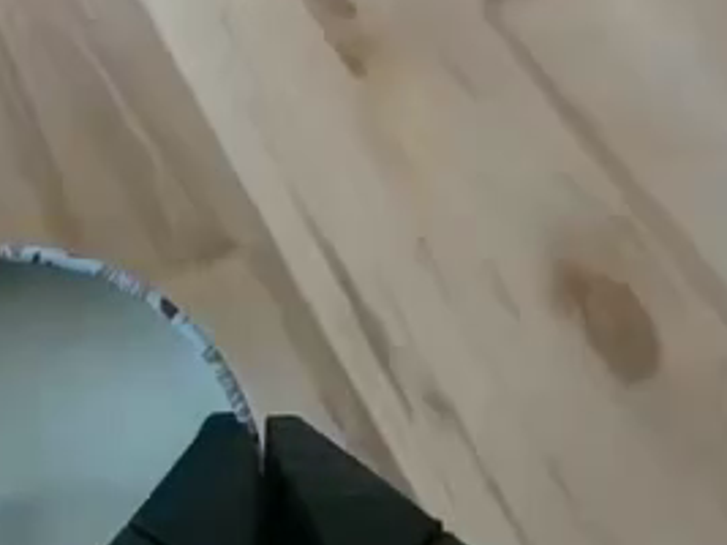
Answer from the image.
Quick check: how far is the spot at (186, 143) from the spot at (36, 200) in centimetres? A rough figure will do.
5 centimetres

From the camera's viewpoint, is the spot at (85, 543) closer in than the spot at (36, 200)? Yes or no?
yes

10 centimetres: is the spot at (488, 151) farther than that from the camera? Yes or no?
yes

